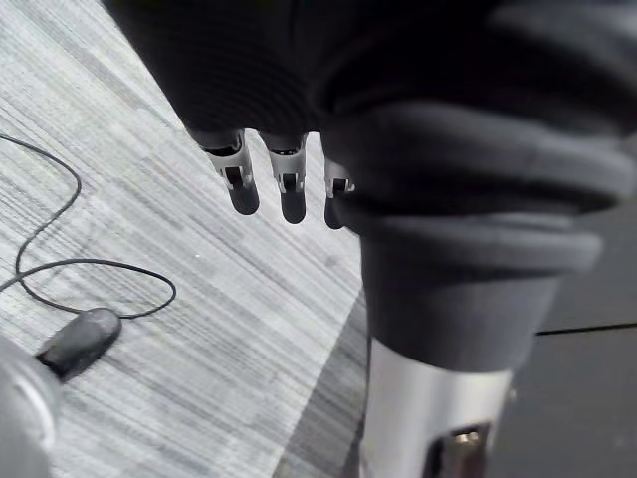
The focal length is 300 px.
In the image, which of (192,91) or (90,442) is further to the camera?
(90,442)

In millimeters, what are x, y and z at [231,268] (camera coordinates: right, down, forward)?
(-200, 40, 629)

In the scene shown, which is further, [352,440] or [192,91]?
[352,440]

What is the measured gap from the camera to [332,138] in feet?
0.198

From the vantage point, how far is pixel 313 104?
60 mm

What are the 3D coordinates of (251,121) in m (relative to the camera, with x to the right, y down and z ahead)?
(-0.021, -0.036, 0.084)

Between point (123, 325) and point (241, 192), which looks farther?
point (123, 325)

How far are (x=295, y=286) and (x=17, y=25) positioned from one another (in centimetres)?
71.0

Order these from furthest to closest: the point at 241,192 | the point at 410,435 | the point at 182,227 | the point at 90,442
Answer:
the point at 182,227
the point at 90,442
the point at 241,192
the point at 410,435

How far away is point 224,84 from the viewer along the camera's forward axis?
0.226 feet

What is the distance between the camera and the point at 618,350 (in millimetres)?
304

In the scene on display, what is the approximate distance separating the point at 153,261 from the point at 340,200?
584mm

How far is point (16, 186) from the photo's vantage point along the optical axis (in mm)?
466

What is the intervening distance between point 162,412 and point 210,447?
106mm

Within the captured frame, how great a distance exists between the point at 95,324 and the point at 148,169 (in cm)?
29.5

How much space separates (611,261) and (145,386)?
700 millimetres

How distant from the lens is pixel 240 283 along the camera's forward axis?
633 mm

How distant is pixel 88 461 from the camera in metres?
0.439

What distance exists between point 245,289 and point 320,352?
23.1 cm

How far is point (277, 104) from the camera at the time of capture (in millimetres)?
72

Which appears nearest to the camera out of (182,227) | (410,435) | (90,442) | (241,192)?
(410,435)

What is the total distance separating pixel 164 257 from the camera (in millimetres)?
563

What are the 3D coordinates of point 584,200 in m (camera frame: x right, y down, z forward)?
(0.043, -0.008, 0.049)
